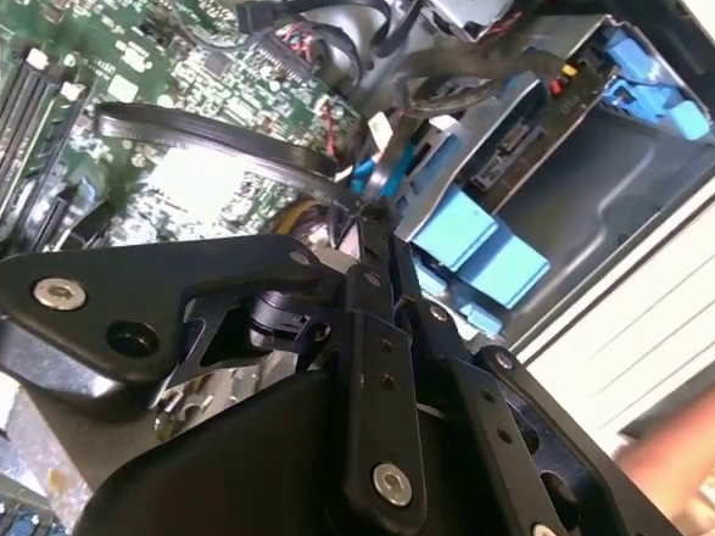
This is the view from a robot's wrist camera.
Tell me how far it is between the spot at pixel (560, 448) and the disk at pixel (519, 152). roughly 11.8 cm
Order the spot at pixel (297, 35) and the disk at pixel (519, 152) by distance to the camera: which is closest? the disk at pixel (519, 152)
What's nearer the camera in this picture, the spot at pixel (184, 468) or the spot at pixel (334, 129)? the spot at pixel (184, 468)
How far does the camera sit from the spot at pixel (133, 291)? roughly 7.8 cm
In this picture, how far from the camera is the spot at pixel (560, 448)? roughly 9.3 cm
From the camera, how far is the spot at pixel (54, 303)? roughly 6.9 cm
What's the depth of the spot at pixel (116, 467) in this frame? roughly 6.2 cm
